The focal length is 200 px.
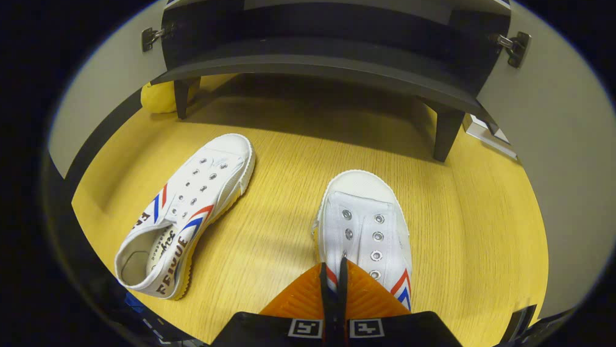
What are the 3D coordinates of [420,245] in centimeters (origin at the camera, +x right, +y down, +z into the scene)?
(11.3, 8.3, 15.9)

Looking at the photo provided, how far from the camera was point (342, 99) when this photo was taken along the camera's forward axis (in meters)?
0.322

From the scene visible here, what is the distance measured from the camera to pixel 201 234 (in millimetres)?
169

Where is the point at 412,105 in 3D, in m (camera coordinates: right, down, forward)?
(0.209, -0.165, 0.331)

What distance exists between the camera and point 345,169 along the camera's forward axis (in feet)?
0.731

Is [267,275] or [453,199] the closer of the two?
[267,275]

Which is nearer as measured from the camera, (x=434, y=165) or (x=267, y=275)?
(x=267, y=275)

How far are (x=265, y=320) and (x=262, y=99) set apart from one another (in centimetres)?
34.8

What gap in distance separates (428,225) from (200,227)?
0.751 ft

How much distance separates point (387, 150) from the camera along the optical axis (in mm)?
245

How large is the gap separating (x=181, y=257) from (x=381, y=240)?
0.172m

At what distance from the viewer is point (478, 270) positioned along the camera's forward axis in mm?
127

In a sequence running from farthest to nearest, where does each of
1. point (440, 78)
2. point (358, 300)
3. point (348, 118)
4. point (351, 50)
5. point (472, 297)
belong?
point (348, 118)
point (351, 50)
point (440, 78)
point (472, 297)
point (358, 300)

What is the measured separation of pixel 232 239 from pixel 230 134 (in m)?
0.135

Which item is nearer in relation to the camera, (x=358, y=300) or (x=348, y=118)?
(x=358, y=300)

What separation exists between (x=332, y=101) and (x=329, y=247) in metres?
0.279

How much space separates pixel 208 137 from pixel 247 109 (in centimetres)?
8.8

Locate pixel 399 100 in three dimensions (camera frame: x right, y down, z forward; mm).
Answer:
(181, -175, 337)

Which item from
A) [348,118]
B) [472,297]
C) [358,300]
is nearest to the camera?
[358,300]

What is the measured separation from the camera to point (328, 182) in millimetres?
211

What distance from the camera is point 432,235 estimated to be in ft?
0.542

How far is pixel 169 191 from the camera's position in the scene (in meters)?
0.158

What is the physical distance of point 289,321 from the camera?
2.43 inches
